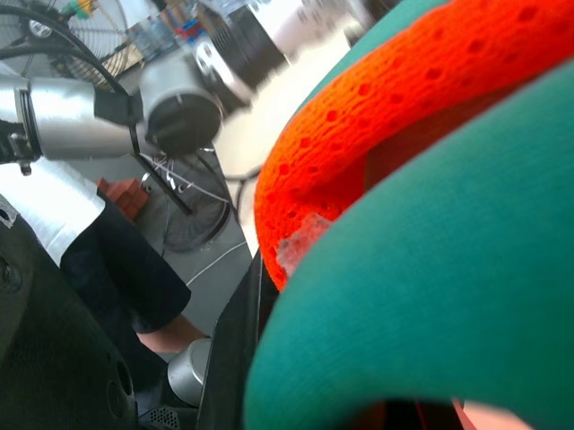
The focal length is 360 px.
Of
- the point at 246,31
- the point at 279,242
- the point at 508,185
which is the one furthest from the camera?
the point at 246,31

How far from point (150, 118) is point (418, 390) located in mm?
287

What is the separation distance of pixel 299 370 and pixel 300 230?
2.4cm

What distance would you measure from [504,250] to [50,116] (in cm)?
32.2

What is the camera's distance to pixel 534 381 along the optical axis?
46 millimetres

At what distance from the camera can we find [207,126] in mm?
306

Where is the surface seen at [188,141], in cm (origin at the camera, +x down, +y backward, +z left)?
(-6.4, -30.7, 8.1)

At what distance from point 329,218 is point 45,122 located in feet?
0.97

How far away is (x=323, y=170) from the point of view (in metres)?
0.06

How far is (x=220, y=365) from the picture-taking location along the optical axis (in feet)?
0.21

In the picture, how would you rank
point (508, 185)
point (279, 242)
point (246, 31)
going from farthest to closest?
point (246, 31) → point (279, 242) → point (508, 185)

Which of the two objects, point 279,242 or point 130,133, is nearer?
point 279,242

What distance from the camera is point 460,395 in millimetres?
50

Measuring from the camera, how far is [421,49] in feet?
0.18

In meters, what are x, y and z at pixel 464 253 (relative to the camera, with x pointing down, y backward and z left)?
(0.005, -0.047, -0.024)

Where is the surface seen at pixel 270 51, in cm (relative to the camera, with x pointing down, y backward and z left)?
(-12.9, -27.7, 0.9)

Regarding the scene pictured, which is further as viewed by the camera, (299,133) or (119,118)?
(119,118)

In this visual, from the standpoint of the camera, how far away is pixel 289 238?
0.07 meters

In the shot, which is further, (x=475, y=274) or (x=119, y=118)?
(x=119, y=118)

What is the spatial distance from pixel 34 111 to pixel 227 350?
0.29 metres

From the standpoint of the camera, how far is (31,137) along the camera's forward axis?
27.5 centimetres

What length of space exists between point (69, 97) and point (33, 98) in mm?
25

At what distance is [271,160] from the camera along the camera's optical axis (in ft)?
0.21
